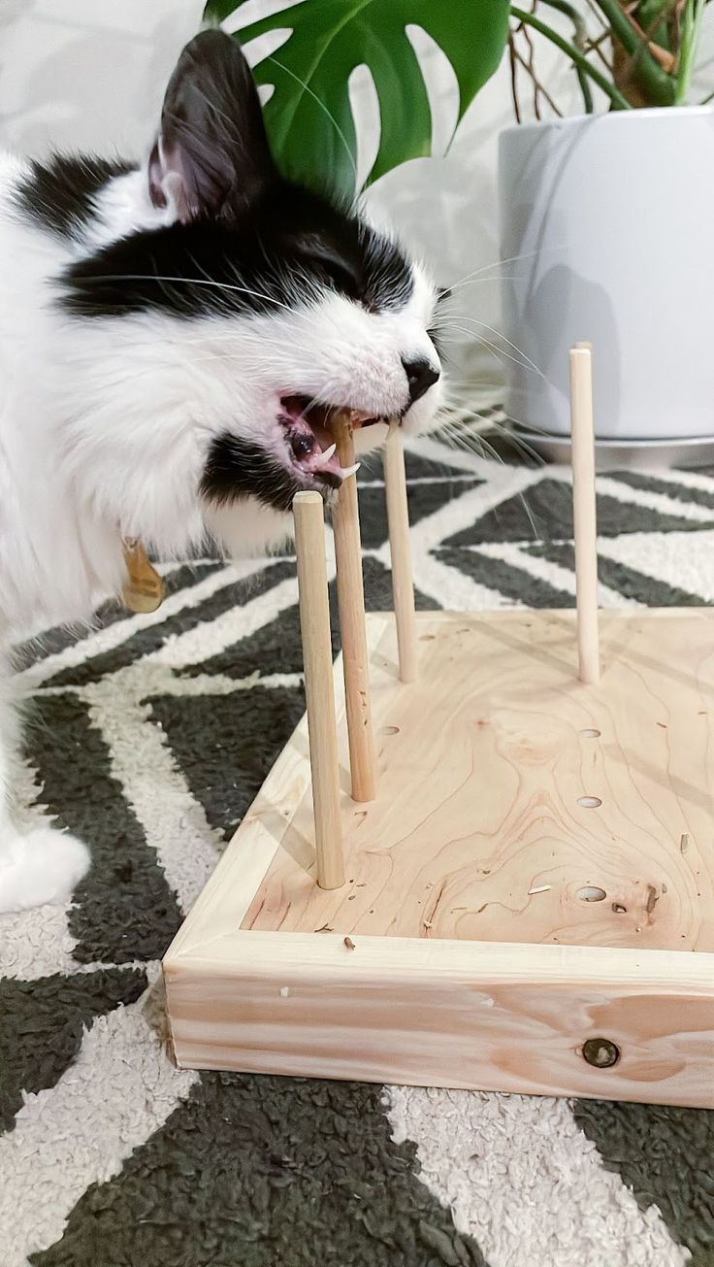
At its longest, the tall wooden dowel at pixel <319, 686> measures roughly 133 millimeters.
The distance between the camera and the tall wooden dowel at pixel <319, 686> comes out to 529 millimeters.
